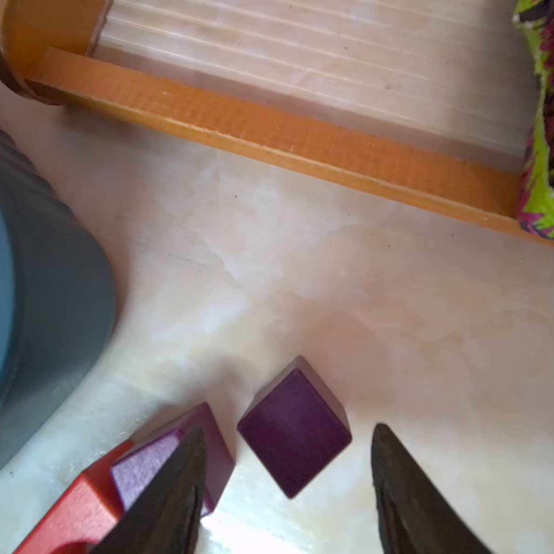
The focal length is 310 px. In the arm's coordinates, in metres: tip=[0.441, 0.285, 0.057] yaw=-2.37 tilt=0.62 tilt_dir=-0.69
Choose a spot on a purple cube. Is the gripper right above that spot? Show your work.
Purple cube: at (294, 430)
Where the gripper would land: (289, 432)
Offset right in the image: about 0.002 m
Offset up in the image: about 0.001 m
Image right, in the arm's axes = (cos(yaw), sin(yaw)) = (cos(-2.37), sin(-2.37)) = (-0.717, -0.697)
Image up, in the arm's axes = (-sin(yaw), cos(yaw)) = (0.697, -0.717)
Move = offset right * image right + offset up * image up = 0.002 * (-0.717, -0.697) + 0.001 * (0.697, -0.717) = (-0.001, -0.002) m
New position = tip + move = (0.441, 0.285) + (-0.001, -0.002) = (0.440, 0.283) m
Length of the move = sqrt((-0.001)^2 + (-0.002)^2) = 0.002 m
Lined up (within 0.02 m)? 0.002 < 0.02, so yes
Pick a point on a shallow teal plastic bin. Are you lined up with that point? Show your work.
Shallow teal plastic bin: at (54, 280)
Where the gripper would land: (289, 432)
Offset right in the image: about -0.071 m
Offset up in the image: about 0.046 m
Image right, in the arm's axes = (cos(yaw), sin(yaw)) = (cos(-2.37), sin(-2.37)) = (-0.717, -0.697)
Image up, in the arm's axes = (-sin(yaw), cos(yaw)) = (0.697, -0.717)
Move = offset right * image right + offset up * image up = -0.071 * (-0.717, -0.697) + 0.046 * (0.697, -0.717) = (0.083, 0.017) m
New position = tip + move = (0.441, 0.285) + (0.083, 0.017) = (0.524, 0.302) m
Length of the move = sqrt(0.083^2 + 0.017^2) = 0.085 m
Lined up (within 0.02 m)? 0.085 >= 0.02, so no
